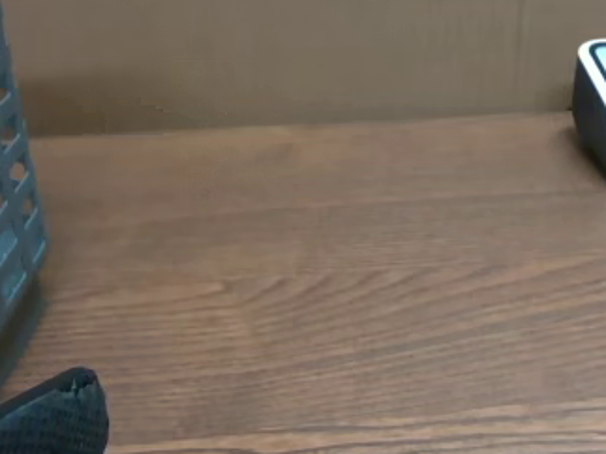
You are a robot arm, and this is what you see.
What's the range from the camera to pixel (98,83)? around 64.5 cm
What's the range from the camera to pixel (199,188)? around 53.1 cm
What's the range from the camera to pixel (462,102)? around 61.2 cm
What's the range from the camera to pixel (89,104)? around 65.8 cm
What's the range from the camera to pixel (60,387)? around 9.3 cm
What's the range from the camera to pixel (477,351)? around 33.5 cm
